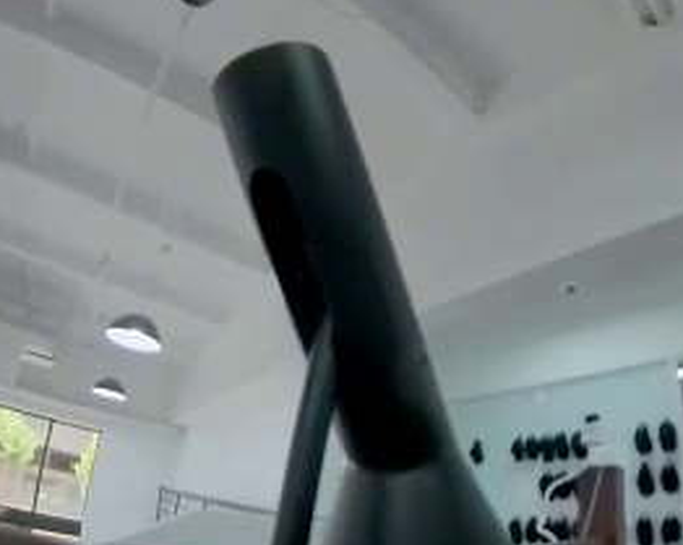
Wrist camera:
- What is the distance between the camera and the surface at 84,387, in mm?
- It's 5622 millimeters away.
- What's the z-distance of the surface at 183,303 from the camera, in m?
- 5.119 meters.
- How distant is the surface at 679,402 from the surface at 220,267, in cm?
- Roughly 472.9 centimeters.
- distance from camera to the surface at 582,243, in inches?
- 63.4 inches or so.
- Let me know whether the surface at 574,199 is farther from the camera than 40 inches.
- yes
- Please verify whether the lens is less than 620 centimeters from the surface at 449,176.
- yes
